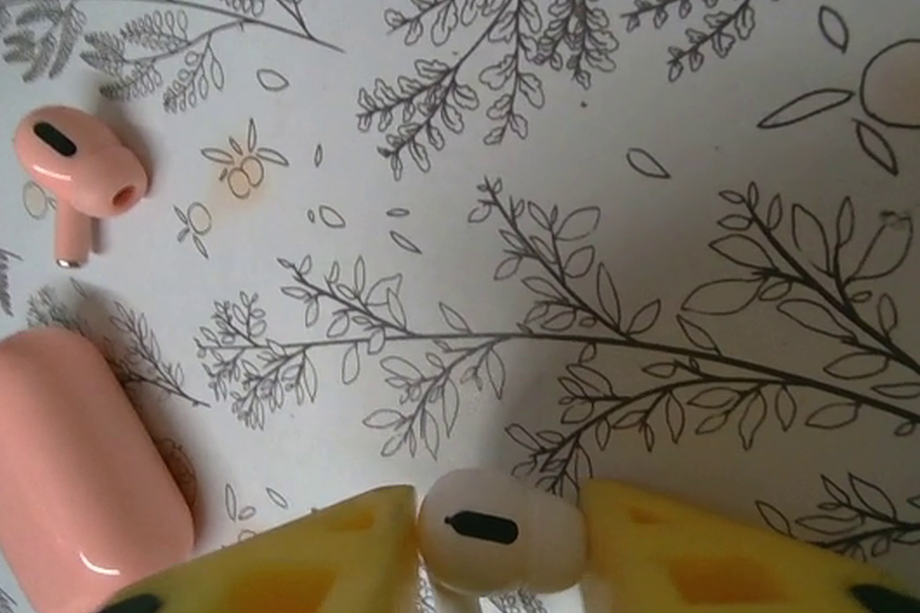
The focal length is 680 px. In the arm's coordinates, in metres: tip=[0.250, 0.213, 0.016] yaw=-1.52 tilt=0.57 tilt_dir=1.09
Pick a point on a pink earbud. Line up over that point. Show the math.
Pink earbud: pixel (82, 165)
Spot straight below the gripper: (503, 514)
Offset right in the picture ~ -0.079 m
Offset up in the picture ~ 0.048 m
Picture right, in the arm's axes = (cos(yaw), sin(yaw)) = (cos(-1.52), sin(-1.52)) = (0.051, -0.999)
Picture up, in the arm's axes = (-sin(yaw), cos(yaw)) = (0.999, 0.051)
Move = offset right * picture right + offset up * picture up = -0.079 * (0.051, -0.999) + 0.048 * (0.999, 0.051) = (0.044, 0.081) m
Goal = tip + move = (0.250, 0.213) + (0.044, 0.081) = (0.294, 0.294) m
Length of the move = sqrt(0.044**2 + 0.081**2) = 0.092 m
Lined up before moving (within 0.02 m)? 0.092 >= 0.02, so no
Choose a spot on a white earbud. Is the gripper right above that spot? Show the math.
White earbud: pixel (493, 525)
Spot straight below the gripper: (503, 514)
Offset right in the picture ~ 0.004 m
Offset up in the picture ~ 0.005 m
Picture right, in the arm's axes = (cos(yaw), sin(yaw)) = (cos(-1.52), sin(-1.52)) = (0.051, -0.999)
Picture up, in the arm's axes = (-sin(yaw), cos(yaw)) = (0.999, 0.051)
Move = offset right * picture right + offset up * picture up = 0.004 * (0.051, -0.999) + 0.005 * (0.999, 0.051) = (0.005, -0.004) m
Goal = tip + move = (0.250, 0.213) + (0.005, -0.004) = (0.255, 0.209) m
Length of the move = sqrt(0.005**2 + (-0.004)**2) = 0.006 m
Lined up (within 0.02 m)? 0.006 < 0.02, so yes
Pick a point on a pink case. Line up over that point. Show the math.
Pink case: pixel (59, 480)
Spot straight below the gripper: (503, 514)
Offset right in the picture ~ -0.084 m
Offset up in the picture ~ -0.009 m, after correcting for the viewing angle (in raw pixels, the point is above the landing spot)
Picture right, in the arm's axes = (cos(yaw), sin(yaw)) = (cos(-1.52), sin(-1.52)) = (0.051, -0.999)
Picture up, in the arm's axes = (-sin(yaw), cos(yaw)) = (0.999, 0.051)
Move = offset right * picture right + offset up * picture up = -0.084 * (0.051, -0.999) + (-0.009) * (0.999, 0.051) = (-0.013, 0.083) m
Goal = tip + move = (0.250, 0.213) + (-0.013, 0.083) = (0.237, 0.296) m
Length of the move = sqrt((-0.013)**2 + 0.083**2) = 0.084 m
Lined up before moving (within 0.02 m)? 0.084 >= 0.02, so no
